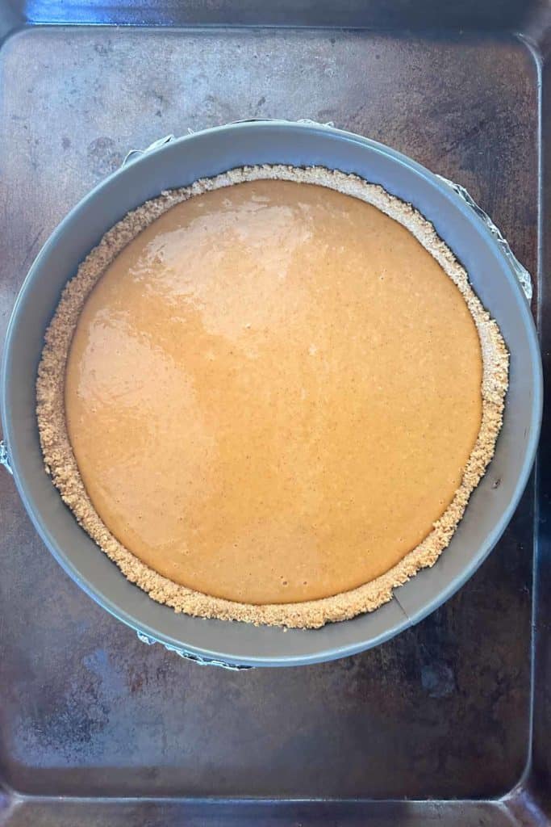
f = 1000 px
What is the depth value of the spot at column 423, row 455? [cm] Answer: 49.0 centimetres
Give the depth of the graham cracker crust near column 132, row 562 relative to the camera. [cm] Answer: 48.5 centimetres
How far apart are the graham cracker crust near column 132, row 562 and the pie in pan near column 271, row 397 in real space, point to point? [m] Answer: 0.105 metres
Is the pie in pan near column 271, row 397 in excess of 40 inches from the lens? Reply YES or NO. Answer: NO
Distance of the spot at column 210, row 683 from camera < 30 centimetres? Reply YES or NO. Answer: NO
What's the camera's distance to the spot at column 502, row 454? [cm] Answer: 48.3 centimetres
